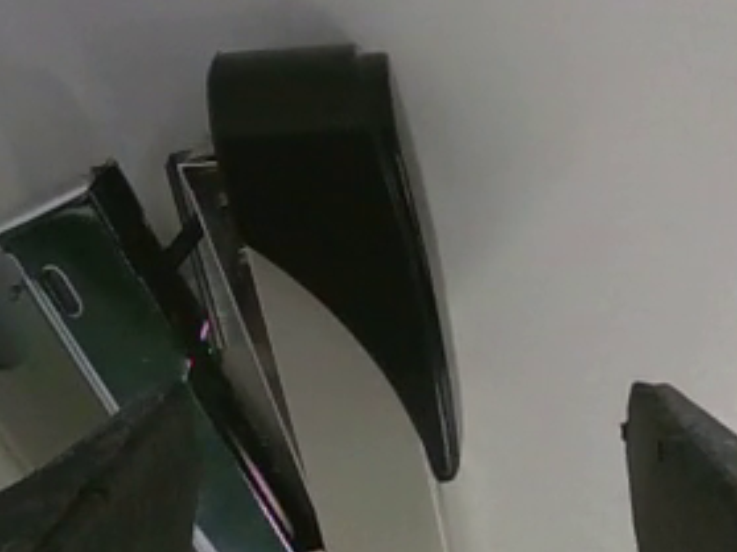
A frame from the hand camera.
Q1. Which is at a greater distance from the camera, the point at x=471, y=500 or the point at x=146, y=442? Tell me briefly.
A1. That's the point at x=471, y=500.

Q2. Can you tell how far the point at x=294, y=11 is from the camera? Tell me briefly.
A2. 6.8 inches from the camera.

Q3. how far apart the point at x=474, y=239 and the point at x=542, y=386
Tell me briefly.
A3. roughly 1.1 inches

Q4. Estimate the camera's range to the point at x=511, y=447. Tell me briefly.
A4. It's 7.7 inches away.

